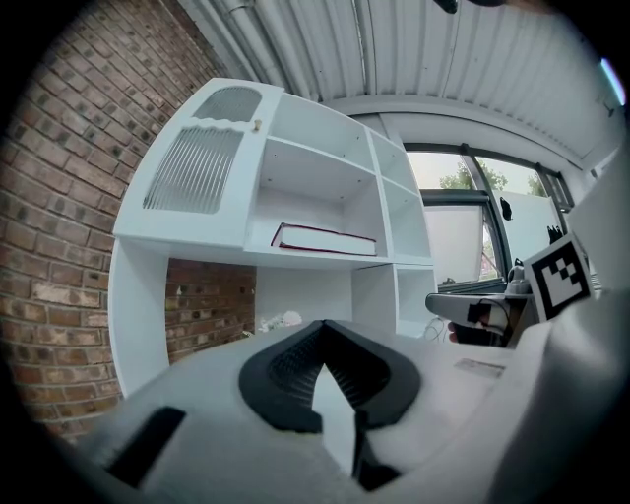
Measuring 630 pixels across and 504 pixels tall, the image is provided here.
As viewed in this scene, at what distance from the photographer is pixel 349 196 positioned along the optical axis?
0.633m

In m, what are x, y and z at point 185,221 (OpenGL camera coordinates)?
(-0.247, 0.050, -0.221)

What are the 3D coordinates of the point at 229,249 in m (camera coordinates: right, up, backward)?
(-0.170, -0.001, -0.263)

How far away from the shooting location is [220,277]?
68.7 cm

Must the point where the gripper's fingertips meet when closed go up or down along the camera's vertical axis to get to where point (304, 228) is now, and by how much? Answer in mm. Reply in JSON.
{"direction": "up", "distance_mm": 98}

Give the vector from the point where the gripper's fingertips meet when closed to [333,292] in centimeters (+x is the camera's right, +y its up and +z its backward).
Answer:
(8.3, -20.8, -74.9)

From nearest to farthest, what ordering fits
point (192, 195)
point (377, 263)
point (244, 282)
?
point (192, 195), point (377, 263), point (244, 282)

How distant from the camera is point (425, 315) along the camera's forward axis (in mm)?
519

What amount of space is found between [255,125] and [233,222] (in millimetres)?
292

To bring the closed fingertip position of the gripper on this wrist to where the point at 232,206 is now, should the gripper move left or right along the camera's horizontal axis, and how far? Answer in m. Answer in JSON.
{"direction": "left", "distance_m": 0.174}

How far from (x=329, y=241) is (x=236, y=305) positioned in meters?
0.724

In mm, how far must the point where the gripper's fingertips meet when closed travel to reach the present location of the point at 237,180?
312

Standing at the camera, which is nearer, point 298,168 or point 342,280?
point 298,168

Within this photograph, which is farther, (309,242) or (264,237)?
(264,237)

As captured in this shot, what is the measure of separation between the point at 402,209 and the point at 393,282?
45.8 cm

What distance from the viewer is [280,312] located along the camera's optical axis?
0.884m

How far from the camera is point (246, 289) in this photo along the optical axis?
2.826 ft

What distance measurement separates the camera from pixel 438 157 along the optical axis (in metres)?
1.223

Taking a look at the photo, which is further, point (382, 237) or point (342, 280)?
point (342, 280)

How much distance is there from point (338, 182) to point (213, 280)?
0.734 metres

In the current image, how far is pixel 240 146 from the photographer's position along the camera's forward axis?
0.958ft

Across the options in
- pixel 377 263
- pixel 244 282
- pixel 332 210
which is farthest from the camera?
pixel 244 282

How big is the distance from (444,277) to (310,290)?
1.169 metres

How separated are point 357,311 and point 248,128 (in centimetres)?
70.5

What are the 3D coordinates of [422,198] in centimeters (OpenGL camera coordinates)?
(89.1, 43.1, -107.7)

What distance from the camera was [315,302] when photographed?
865mm

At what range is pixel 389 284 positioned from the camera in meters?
0.428
